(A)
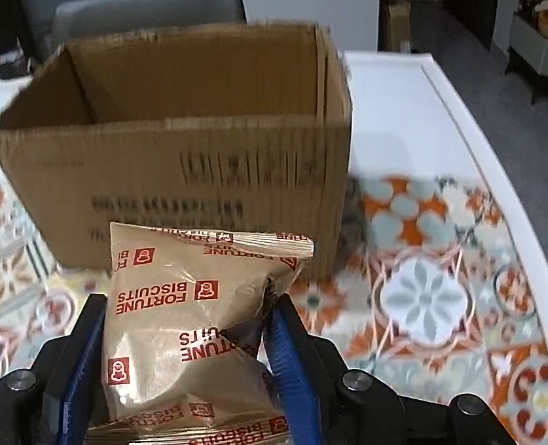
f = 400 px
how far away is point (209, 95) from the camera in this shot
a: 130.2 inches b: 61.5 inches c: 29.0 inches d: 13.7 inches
d
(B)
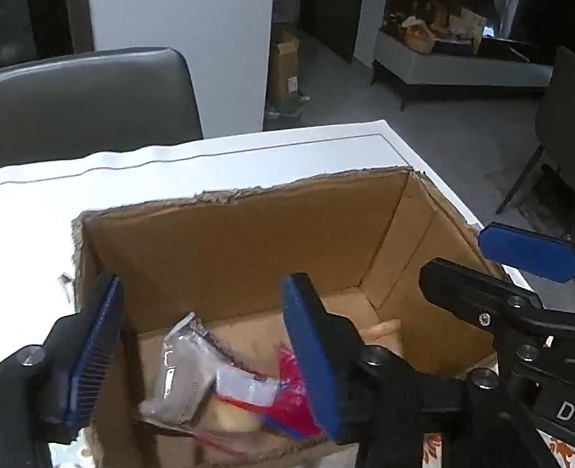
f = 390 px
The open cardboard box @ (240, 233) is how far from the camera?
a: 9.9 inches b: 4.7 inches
a
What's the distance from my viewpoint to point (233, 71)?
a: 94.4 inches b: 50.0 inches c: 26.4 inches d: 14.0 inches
b
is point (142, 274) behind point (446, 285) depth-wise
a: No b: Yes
b
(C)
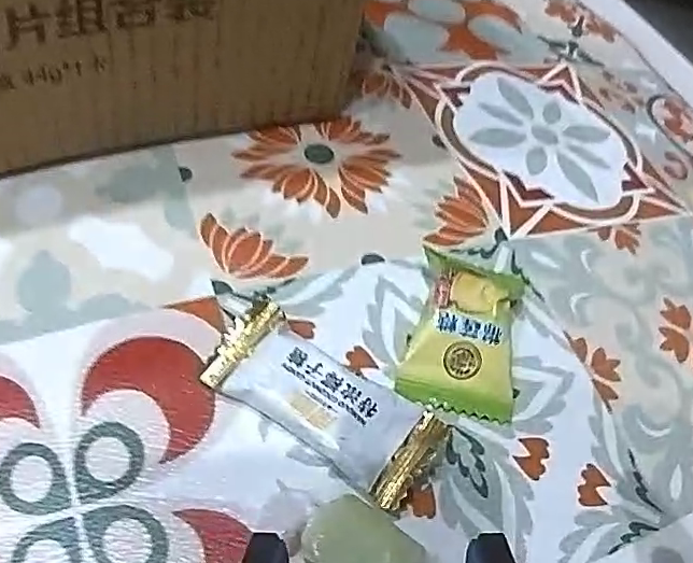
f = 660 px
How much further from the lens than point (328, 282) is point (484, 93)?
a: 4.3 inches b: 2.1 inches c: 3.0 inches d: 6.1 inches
c
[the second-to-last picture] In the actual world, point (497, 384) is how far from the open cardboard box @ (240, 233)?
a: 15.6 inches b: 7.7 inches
b
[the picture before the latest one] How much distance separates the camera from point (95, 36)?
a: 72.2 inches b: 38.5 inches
b
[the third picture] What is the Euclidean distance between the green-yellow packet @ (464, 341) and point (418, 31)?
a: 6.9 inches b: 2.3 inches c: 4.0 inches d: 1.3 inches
a
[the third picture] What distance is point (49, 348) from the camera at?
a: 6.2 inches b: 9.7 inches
a
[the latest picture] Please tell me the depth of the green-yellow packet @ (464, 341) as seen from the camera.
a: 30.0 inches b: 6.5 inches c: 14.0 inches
b
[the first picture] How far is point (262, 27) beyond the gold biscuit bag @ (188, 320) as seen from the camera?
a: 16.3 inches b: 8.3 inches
b
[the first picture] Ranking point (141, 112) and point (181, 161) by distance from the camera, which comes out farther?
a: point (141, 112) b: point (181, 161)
a
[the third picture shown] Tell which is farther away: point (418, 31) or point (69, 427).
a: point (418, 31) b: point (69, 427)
a
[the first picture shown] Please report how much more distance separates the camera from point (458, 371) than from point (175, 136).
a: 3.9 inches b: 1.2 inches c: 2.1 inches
c
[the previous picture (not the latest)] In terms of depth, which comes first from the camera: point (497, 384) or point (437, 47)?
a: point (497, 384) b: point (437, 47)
a
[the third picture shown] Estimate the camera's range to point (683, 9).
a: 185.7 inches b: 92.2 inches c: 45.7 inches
b
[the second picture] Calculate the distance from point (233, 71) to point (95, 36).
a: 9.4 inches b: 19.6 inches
b
